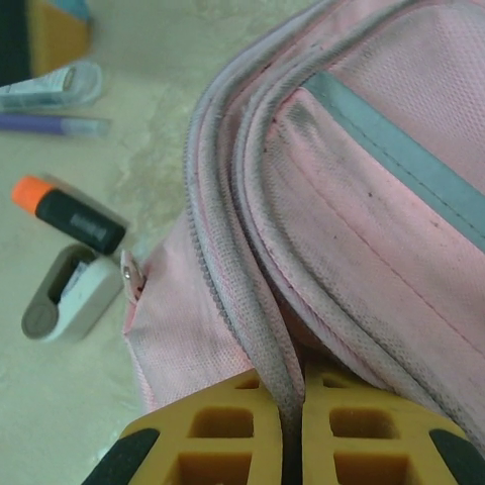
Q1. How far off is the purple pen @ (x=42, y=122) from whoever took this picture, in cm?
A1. Approximately 33.4 cm.

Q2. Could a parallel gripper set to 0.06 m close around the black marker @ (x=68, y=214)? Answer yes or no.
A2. yes

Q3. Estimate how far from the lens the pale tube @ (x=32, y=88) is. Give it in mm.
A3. Maybe 338 mm.

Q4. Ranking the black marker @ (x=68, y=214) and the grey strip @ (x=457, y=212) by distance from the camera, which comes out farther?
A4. The black marker, by depth.

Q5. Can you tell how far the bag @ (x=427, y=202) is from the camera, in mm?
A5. Close to 118 mm.

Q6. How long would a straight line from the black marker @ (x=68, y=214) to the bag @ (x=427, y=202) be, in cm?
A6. Roughly 26.9 cm.

